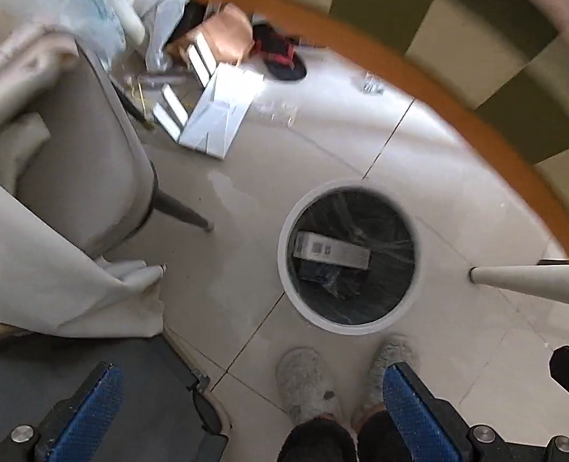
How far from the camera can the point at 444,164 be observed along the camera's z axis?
79.7 centimetres

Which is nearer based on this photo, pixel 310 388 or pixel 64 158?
pixel 64 158

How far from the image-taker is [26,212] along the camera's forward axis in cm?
28.3

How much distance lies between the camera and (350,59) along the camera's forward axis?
10.88 inches

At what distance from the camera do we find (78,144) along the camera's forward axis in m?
0.366

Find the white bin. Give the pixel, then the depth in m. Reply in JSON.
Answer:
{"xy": [349, 258], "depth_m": 0.641}

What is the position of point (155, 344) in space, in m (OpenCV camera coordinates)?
(-0.302, 0.263, 0.696)

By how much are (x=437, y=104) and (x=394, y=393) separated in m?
0.249

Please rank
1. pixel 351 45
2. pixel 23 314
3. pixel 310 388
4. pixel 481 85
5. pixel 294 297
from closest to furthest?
pixel 481 85 < pixel 351 45 < pixel 23 314 < pixel 294 297 < pixel 310 388

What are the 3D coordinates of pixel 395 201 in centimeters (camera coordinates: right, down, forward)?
(18.1, -5.0, 51.3)

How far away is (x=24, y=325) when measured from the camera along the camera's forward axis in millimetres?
333

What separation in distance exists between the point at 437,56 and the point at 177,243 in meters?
0.713

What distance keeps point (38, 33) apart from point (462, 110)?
52.4 cm

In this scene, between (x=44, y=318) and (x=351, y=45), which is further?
(x=44, y=318)

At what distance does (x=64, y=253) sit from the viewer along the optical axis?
331 mm

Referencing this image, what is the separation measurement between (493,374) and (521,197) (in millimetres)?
719

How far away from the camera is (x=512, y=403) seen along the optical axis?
708mm

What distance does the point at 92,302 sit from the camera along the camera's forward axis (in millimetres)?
397
